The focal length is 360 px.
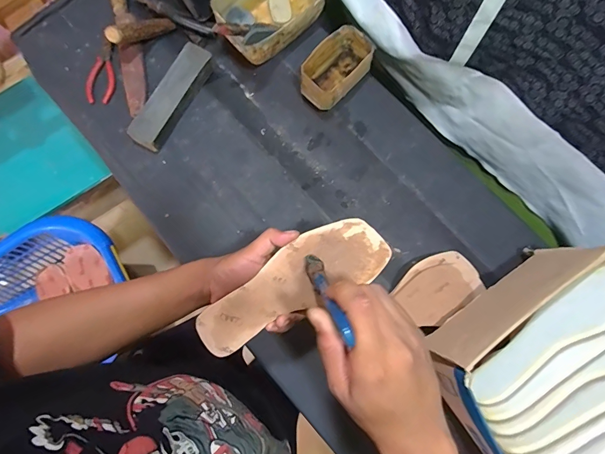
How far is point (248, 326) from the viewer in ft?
1.374

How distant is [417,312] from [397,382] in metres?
0.295

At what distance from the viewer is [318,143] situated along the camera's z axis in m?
0.662

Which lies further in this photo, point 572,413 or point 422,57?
point 422,57

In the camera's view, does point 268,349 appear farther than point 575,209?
No

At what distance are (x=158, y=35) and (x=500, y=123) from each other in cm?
70.2

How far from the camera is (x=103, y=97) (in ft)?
2.092

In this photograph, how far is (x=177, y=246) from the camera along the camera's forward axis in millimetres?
590

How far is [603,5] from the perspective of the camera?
486 millimetres

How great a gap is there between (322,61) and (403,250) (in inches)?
13.92

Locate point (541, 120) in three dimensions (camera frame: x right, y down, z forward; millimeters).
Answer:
(443, -198, 674)

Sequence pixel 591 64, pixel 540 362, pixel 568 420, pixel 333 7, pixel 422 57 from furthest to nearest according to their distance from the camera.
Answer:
pixel 333 7
pixel 422 57
pixel 591 64
pixel 540 362
pixel 568 420

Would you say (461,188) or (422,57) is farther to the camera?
(422,57)

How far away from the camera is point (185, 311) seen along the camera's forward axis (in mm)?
428

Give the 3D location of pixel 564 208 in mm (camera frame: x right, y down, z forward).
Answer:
(564, -39, 782)

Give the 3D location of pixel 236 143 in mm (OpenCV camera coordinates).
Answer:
(-114, -144, 632)

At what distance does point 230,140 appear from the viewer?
63.4 centimetres

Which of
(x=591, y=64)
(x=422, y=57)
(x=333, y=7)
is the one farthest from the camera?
(x=333, y=7)

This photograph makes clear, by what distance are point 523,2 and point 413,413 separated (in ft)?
1.963

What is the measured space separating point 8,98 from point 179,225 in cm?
68.9

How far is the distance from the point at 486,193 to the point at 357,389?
0.473m

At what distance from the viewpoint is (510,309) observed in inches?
16.70

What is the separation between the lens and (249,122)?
66.2cm
